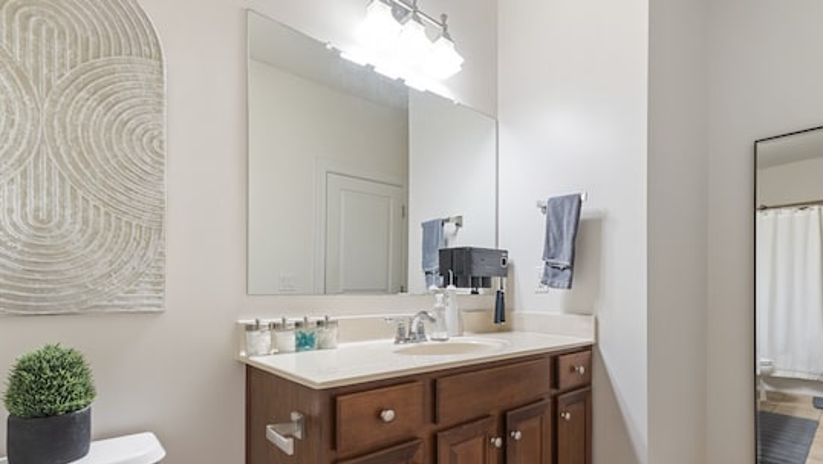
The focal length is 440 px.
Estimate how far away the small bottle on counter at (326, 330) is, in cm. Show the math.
Edges: (326, 315), (326, 349)
Physical size ~ 12.0 cm
Size in the image = 349 - 315 = 34 px
Distance from the camera = focal length * physical size / size in the image = 440 * 12.0 / 34 = 155.3 cm
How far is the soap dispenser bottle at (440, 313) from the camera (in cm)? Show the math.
Edges: (436, 292), (439, 341)
Physical size ~ 20.9 cm
Size in the image = sqrt((439 - 436)**2 + (341 - 292)**2) = 49 px
Distance from the camera = focal length * physical size / size in the image = 440 * 20.9 / 49 = 187.7 cm
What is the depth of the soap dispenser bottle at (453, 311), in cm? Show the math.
Edges: (451, 284), (454, 336)
Physical size ~ 23.3 cm
Size in the image = sqrt((454 - 451)**2 + (336 - 284)**2) = 52 px
Distance from the camera = focal length * physical size / size in the image = 440 * 23.3 / 52 = 197.2 cm
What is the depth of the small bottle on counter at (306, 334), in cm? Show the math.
Edges: (304, 316), (305, 350)
Physical size ~ 11.8 cm
Size in the image = sqrt((305 - 304)**2 + (350 - 316)**2) = 34 px
Distance from the camera = focal length * physical size / size in the image = 440 * 11.8 / 34 = 152.7 cm
